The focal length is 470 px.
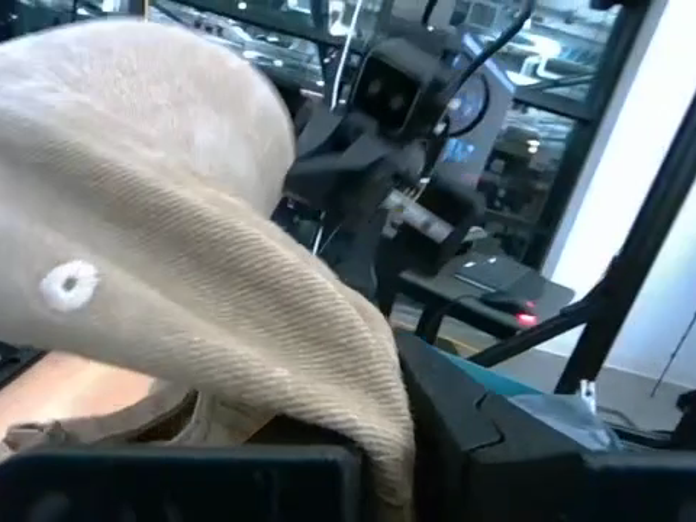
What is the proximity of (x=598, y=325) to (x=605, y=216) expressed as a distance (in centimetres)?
254.4

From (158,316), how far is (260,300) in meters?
0.017

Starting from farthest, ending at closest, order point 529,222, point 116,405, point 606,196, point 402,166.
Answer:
point 529,222, point 606,196, point 116,405, point 402,166

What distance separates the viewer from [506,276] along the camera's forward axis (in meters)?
1.296

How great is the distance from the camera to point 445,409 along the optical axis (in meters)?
0.067

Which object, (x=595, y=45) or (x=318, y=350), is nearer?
(x=318, y=350)

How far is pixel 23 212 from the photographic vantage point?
0.080m

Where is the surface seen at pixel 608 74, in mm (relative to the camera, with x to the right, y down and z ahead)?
(1577, -1132, 2916)

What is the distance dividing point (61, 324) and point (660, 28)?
3.399 meters

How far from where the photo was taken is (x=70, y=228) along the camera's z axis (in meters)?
0.081

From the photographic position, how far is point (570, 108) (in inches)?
118.80

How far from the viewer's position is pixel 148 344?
73mm

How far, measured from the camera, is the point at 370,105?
31.7 centimetres

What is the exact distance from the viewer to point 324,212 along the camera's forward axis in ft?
0.937

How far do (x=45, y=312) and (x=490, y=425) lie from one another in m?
0.070

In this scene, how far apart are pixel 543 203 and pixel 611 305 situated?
2763 millimetres

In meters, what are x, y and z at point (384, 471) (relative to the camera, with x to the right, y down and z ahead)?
(0.005, 0.029, 0.065)

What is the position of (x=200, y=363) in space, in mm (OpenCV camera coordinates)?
(-23, 16, 72)

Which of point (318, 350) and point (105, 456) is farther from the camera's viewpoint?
point (318, 350)

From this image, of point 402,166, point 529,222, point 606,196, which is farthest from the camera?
point 529,222

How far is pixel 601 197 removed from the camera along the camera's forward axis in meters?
2.895

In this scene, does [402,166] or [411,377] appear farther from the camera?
[402,166]

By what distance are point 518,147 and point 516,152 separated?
3.9 cm
